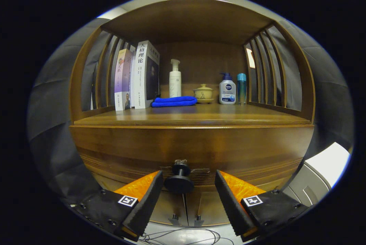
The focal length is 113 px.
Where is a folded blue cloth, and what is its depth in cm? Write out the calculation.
Position in the image: (174, 101)
Edge pixels: (151, 102), (197, 100)
Size in the image = √((197 - 151)² + (102 - 100)²) = 46 px
Real size ≈ 13.8 cm
Distance from the camera = focal length × real size / size in the image = 113 × 13.8 / 46 = 33.9 cm
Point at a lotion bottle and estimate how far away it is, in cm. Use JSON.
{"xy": [227, 89], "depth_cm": 37.8}
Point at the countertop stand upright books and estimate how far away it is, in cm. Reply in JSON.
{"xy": [140, 77], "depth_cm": 27.5}
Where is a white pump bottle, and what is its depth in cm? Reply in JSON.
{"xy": [175, 79], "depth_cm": 35.9}
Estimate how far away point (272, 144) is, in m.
0.153
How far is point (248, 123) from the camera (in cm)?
14.8
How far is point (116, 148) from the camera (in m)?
0.163
